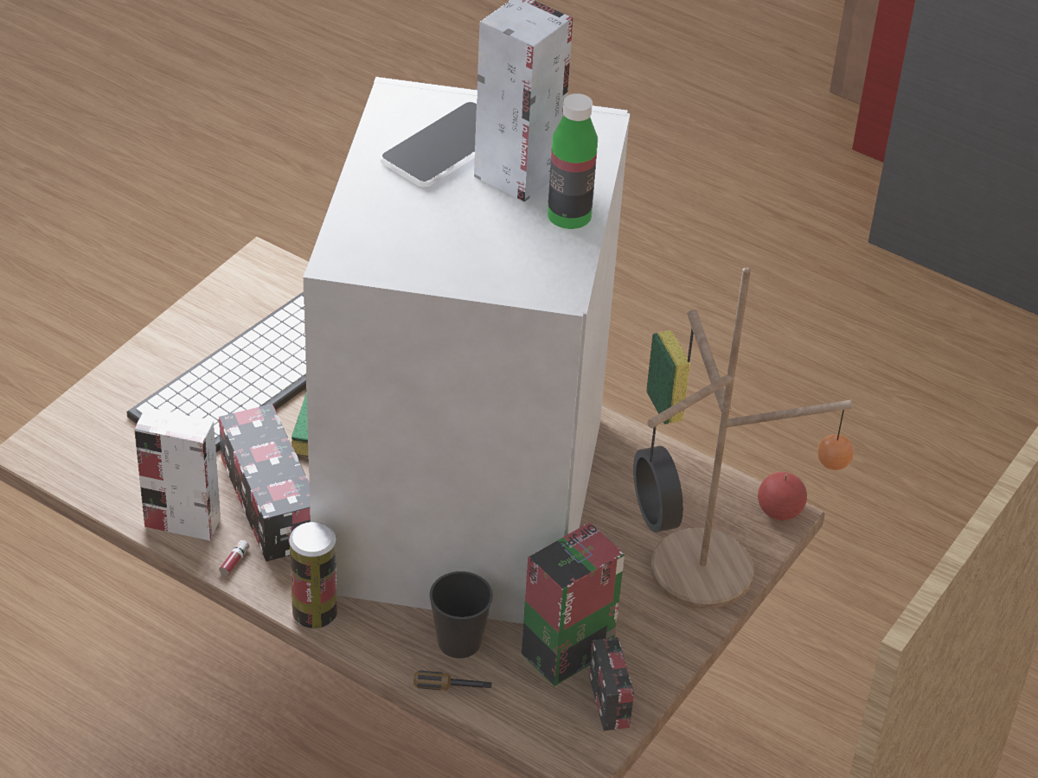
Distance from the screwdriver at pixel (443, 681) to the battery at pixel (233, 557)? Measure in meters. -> 0.32
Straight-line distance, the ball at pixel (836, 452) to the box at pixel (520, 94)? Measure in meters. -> 0.55
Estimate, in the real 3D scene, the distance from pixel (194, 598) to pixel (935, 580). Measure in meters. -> 1.69
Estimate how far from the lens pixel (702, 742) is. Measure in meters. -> 3.32
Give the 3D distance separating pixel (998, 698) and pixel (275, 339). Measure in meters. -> 1.04
